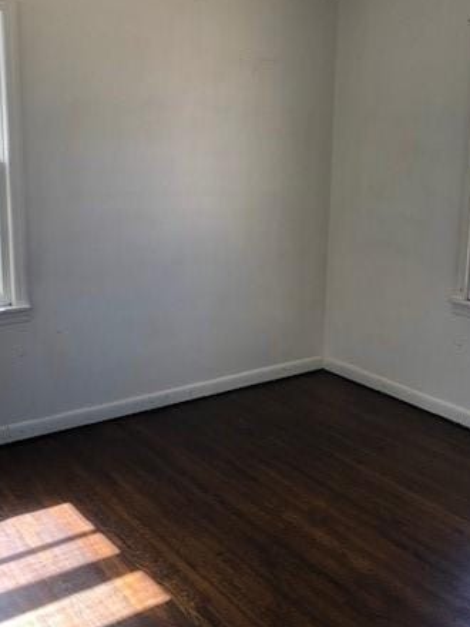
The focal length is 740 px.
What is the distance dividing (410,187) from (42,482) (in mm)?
2614

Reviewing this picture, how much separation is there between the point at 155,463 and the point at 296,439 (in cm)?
80

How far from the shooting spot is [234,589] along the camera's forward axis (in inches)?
108

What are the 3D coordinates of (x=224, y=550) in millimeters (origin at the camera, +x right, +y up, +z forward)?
(-41, -942, 2985)

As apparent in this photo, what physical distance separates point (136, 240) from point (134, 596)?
2034 millimetres

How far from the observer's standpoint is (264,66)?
14.5 ft

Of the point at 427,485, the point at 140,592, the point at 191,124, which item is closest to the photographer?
the point at 140,592

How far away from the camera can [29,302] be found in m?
3.87

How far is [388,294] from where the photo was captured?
182 inches

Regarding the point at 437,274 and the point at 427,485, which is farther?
the point at 437,274

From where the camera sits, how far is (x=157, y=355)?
14.4 feet

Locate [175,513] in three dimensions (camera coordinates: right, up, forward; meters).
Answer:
(-0.25, -0.87, 3.25)

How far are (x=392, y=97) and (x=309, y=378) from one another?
1888 mm

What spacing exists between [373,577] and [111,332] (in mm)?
2029

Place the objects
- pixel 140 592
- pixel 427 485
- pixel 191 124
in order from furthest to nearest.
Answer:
pixel 191 124, pixel 427 485, pixel 140 592

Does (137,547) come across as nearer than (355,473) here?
Yes

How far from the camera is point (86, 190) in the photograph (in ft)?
12.9

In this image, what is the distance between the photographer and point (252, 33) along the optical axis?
4.31m

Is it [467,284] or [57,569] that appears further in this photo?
[467,284]

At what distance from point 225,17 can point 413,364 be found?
7.62 ft

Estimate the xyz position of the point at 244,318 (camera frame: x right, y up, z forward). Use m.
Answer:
(0.06, -0.03, 4.70)

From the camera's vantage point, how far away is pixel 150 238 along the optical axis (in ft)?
13.8

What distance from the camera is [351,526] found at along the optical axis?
3183 millimetres
